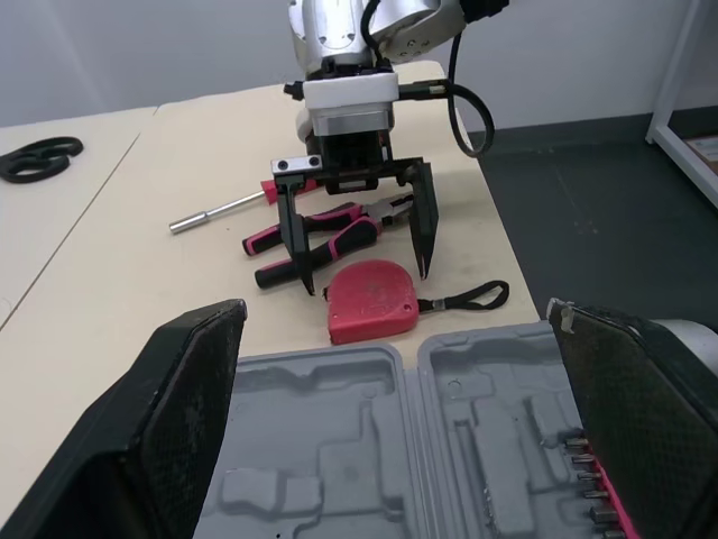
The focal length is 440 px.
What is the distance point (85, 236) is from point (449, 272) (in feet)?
1.093

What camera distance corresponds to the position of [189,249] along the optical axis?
367 mm

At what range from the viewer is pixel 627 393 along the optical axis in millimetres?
73

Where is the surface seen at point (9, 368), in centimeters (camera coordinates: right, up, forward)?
(-24.5, -6.8, 30.0)

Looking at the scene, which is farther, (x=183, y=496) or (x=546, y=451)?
(x=546, y=451)

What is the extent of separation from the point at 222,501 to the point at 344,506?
0.186ft

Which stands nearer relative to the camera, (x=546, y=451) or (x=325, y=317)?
(x=546, y=451)

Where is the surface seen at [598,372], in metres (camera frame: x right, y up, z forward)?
(0.044, -0.019, 0.082)

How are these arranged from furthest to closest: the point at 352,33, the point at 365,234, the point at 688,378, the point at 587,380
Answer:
1. the point at 365,234
2. the point at 352,33
3. the point at 587,380
4. the point at 688,378

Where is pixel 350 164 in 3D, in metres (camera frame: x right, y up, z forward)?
(-0.007, 0.065, 0.271)

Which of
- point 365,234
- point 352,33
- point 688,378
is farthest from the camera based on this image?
point 365,234

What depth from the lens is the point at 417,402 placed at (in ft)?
0.727

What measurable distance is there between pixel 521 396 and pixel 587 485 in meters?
0.050

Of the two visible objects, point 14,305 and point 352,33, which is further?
point 14,305

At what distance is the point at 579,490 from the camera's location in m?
0.192

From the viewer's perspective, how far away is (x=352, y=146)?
0.266m

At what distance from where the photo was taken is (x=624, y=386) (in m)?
0.074

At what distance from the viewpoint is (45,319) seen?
0.331m

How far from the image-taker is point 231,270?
0.342m

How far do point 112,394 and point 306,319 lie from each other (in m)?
0.236

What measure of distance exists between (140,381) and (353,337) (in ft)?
0.701

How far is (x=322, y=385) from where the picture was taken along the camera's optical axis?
250 millimetres

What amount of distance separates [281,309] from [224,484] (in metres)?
0.126
